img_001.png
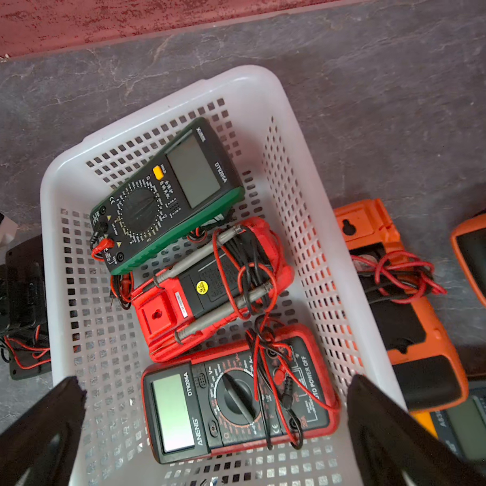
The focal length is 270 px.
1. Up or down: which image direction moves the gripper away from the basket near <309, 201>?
Down
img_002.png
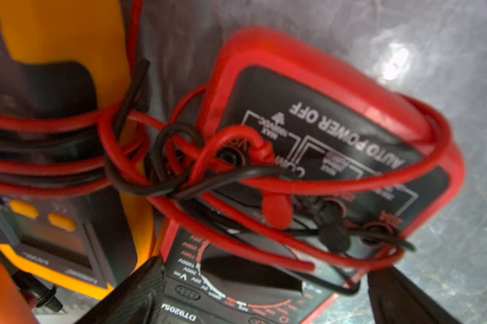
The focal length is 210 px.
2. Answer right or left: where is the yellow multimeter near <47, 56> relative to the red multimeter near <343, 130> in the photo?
Left
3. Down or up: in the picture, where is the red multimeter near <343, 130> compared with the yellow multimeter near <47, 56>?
Down
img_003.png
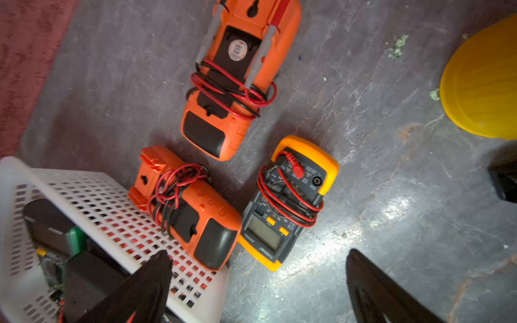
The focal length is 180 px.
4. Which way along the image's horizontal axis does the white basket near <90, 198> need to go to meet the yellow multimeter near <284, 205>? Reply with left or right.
Right
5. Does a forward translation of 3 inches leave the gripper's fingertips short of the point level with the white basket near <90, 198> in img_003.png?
Yes
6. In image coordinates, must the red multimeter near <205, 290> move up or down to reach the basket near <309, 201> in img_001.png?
Up
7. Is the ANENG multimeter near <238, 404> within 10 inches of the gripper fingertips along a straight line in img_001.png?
Yes
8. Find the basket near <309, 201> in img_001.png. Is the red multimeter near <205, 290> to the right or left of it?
Left
